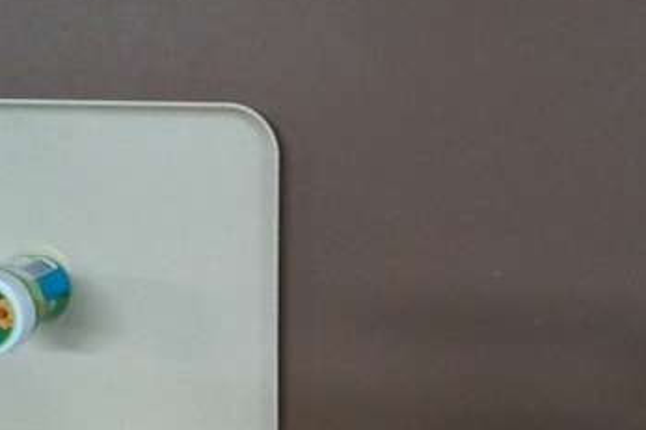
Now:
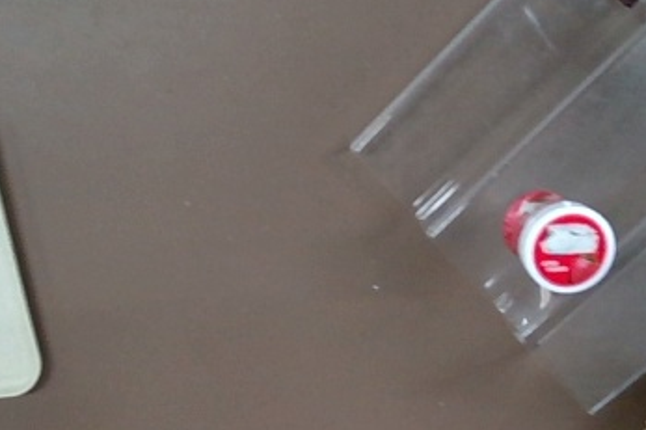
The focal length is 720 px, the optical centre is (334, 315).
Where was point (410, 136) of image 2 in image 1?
out of view
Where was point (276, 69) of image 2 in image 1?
[642, 136]
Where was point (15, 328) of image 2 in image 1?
[252, 388]
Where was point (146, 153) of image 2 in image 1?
[463, 208]
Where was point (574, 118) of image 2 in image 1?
out of view
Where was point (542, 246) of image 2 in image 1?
out of view
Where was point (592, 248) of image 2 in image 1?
out of view
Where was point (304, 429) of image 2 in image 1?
out of view
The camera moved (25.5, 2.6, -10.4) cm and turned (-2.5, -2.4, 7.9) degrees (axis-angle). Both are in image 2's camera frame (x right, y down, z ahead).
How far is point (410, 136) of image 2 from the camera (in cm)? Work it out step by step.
In image 1: out of view, so can't triangulate
Estimated depth: about 58.5 cm
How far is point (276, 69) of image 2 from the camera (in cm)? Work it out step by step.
In image 1: (642, 136)
Lens distortion: small
Corrected for the turn = (642, 136) rotated by (2.5, 2.4, -7.9) degrees = (652, 54)
Disparity in x = 652 - 276 = 376 px
Pixels from centre = 652 - 334 = 318 px
Depth = (focal length * move right - pixels from centre * move ahead) / disparity = (720 * 25.5 - 318 * (-10.4)) / 376 = (18360 - (-3307.2)) / 376 = 21667.2 / 376 = 57.6 cm
